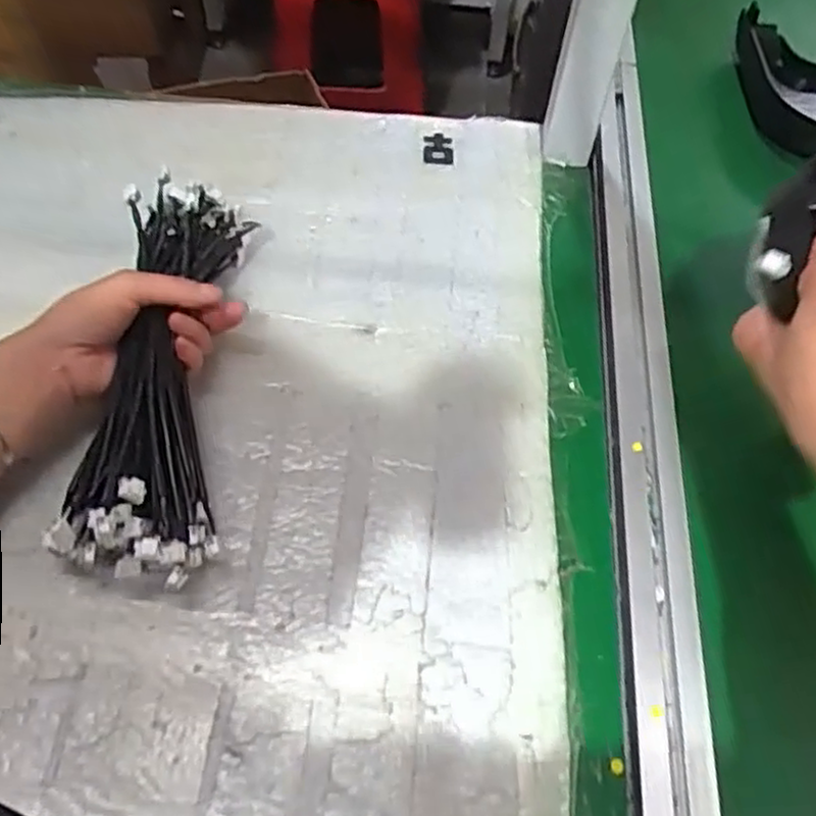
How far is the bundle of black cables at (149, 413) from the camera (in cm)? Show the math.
Edges: (213, 192), (121, 576)
True span ≈ 24.2 cm
Apparent span = √((213 - 121)² + (576 - 192)²) = 395 px
Focal length ≈ 750 px
Depth = focal length × true span / apparent span = 750 × 24.2 / 395 = 45.9 cm
